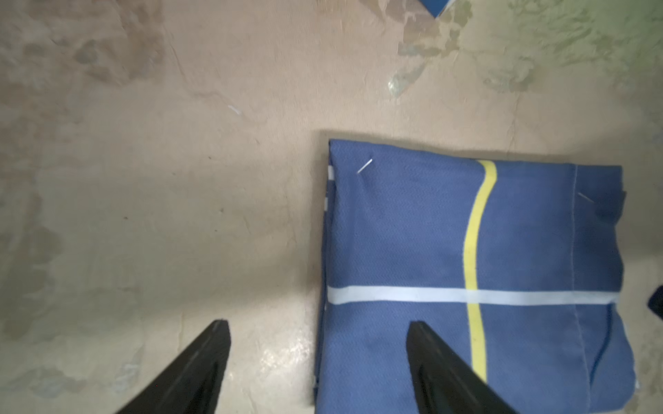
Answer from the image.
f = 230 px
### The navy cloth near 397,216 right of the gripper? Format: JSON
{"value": true}

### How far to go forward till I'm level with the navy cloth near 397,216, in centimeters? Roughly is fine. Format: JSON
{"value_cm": 7}

